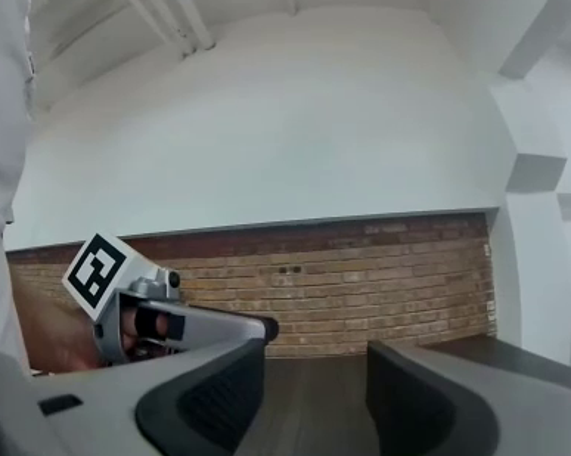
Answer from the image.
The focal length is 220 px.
Estimate the camera's range to the point at (323, 106). I need it in centimetres. Round it. Answer in a sentence.
Looking through the camera, the point at (323, 106) is about 110 centimetres away.
What depth would a depth sensor at the camera report for the point at (468, 78) (centimetres)? Round it. Answer in a sentence.
The z-distance from the camera to the point at (468, 78) is 98 centimetres.
camera-to-point at (137, 192) minus camera-to-point at (379, 216) (centimetres)? Round it. Answer in a sentence.
Depth-wise, the point at (137, 192) exceeds the point at (379, 216) by 26 centimetres.
closer to camera: the point at (273, 76) or the point at (430, 145)? Answer in a sentence.
In the comparison between the point at (273, 76) and the point at (430, 145), the closer to the camera is the point at (430, 145).
How far into the scene is the point at (307, 201), counting from the camera (centimetres)? Round it. Answer in a sentence.
The z-distance from the camera to the point at (307, 201) is 102 centimetres.
how far is it the point at (273, 76) to the point at (468, 78)
I need it in centimetres. Round it. Answer in a sentence.
The distance from the point at (273, 76) to the point at (468, 78) is 124 centimetres.
